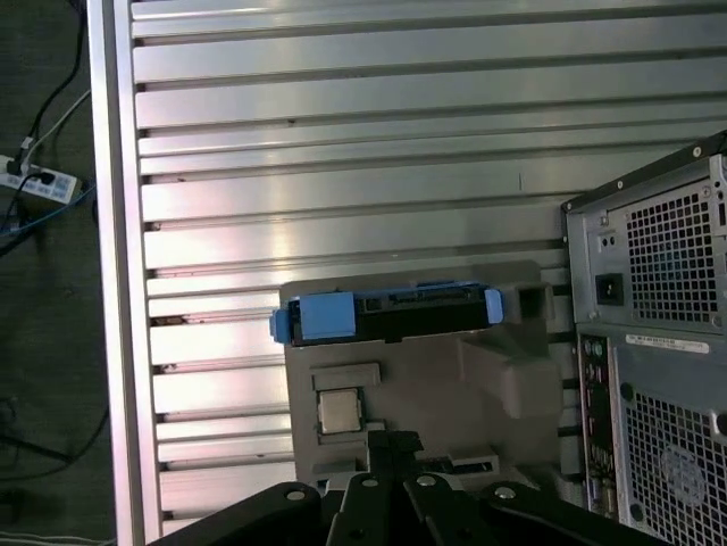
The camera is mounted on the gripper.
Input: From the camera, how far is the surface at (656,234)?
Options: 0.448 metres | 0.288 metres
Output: 0.288 metres
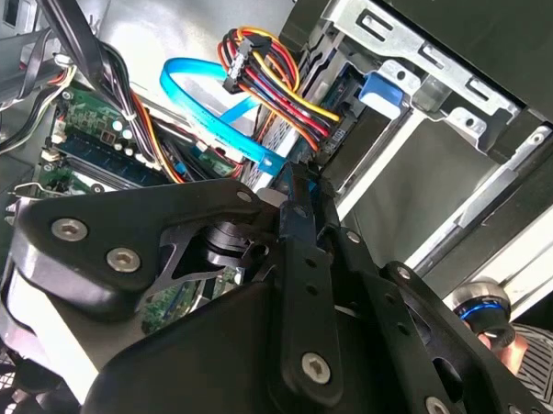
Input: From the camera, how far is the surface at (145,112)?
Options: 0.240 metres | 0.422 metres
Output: 0.240 metres
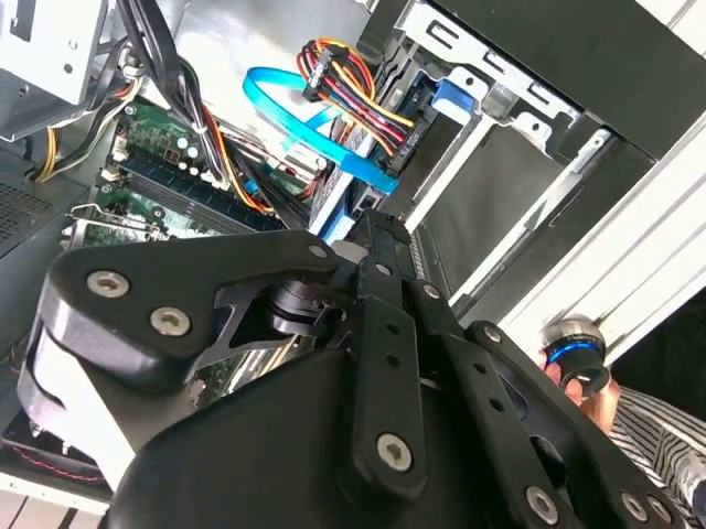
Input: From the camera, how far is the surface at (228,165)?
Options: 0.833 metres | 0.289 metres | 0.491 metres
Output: 0.289 metres
